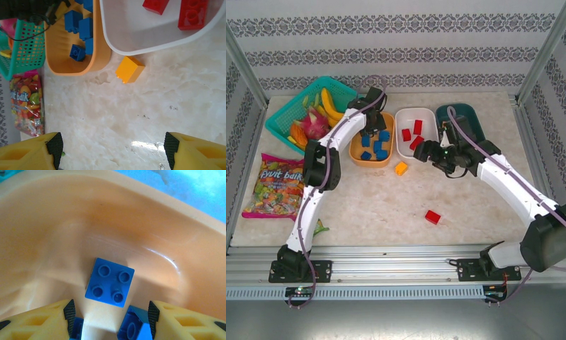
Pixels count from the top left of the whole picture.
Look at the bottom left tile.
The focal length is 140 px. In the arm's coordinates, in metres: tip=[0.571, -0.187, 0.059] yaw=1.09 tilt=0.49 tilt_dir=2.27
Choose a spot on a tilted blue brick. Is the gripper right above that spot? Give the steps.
Tilted blue brick: at (136, 327)
Going straight down, the gripper lands at: (108, 301)
Gap right in the picture ≈ 0.021 m
Gap up in the picture ≈ -0.021 m
Picture right, in the arm's axes = (cos(yaw), sin(yaw)) = (cos(1.09), sin(1.09)) = (0.462, 0.887)
Picture up, in the arm's axes = (-sin(yaw), cos(yaw)) = (-0.887, 0.462)
Move = gap right · picture right + gap up · picture up = 0.021 · (0.462, 0.887) + (-0.021) · (-0.887, 0.462) = (0.028, 0.009) m
New position = tip + move = (0.571, -0.187) + (0.028, 0.009) = (0.599, -0.178) m
Length of the move = √(0.028² + 0.009²) = 0.029 m
Lined up (within 0.02 m)? 0.029 ≥ 0.02, so no
